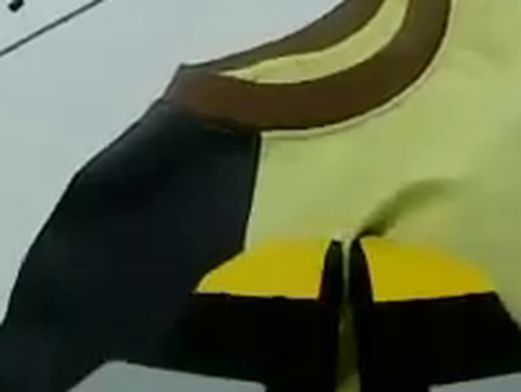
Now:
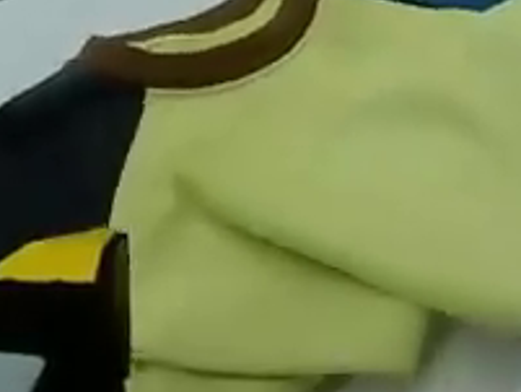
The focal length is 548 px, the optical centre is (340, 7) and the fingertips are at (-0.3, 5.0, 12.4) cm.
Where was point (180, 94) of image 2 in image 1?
[302, 135]
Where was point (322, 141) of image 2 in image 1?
[478, 177]
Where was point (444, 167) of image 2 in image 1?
out of view
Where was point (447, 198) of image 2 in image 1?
out of view
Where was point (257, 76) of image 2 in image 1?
[394, 103]
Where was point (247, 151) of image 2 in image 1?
[393, 199]
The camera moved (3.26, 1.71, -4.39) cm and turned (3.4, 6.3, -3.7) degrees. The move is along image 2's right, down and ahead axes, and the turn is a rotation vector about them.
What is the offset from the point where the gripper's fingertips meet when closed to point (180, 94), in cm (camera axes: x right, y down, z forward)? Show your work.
In image 1: (302, 135)
Lens distortion: small
Corrected for the turn = (302, 135) rotated by (-3.4, -6.3, 3.7) degrees = (230, 167)
Shift in y = 167 - 94 = 73 px
Pixels from centre = 167 - 7 = 160 px
Depth = (focal length * move down - pixels from centre * move ahead) / shift = (548 * 1.71 - 160 * (-4.39)) / 73 = (937.08 - (-702.4)) / 73 = 1639.48 / 73 = 22.5 cm
Right of the camera ≈ -6.8 cm
Down from the camera ≈ 3.7 cm
From the fingertips = (right, down, depth) - fingertips = (-6.8, 3.7, 22.5) - (-0.3, 5.0, 12.4) = (-6.5, -1.3, 10.1) cm
Between the fingers? no
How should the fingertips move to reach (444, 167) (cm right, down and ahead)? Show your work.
In image 1: out of view, so can't triangulate
Depth by eye ≈ 21.9 cm
Right of the camera ≈ 4.4 cm
Down from the camera ≈ 6.7 cm
From the fingertips = (right, down, depth) - fingertips = (4.4, 6.7, 21.9) - (-0.3, 5.0, 12.4) = (4.7, 1.7, 9.5) cm
Between the fingers? no
